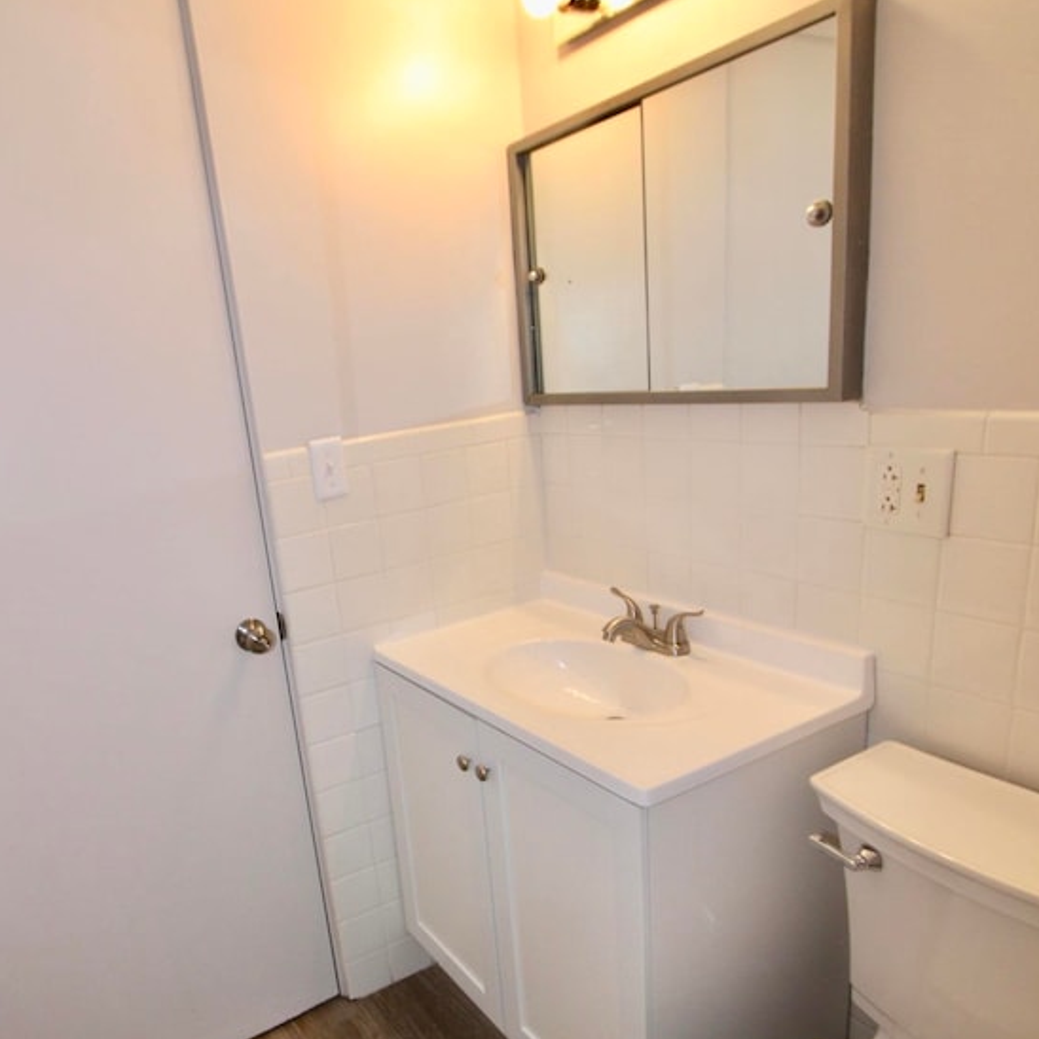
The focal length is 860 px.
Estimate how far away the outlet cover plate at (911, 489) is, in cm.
121.0
